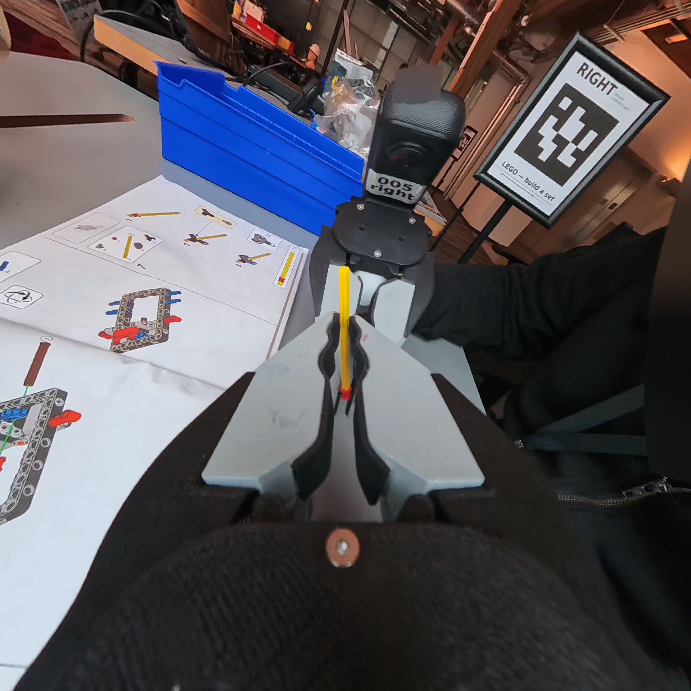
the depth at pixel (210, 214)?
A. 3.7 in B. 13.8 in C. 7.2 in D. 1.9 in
B
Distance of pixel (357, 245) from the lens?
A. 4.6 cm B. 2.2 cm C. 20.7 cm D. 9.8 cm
C
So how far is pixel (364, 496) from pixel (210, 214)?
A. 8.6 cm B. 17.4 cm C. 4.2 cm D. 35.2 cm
D
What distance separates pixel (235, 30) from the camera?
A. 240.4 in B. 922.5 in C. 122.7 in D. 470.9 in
C
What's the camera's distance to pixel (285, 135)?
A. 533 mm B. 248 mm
A
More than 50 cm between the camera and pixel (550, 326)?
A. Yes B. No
B
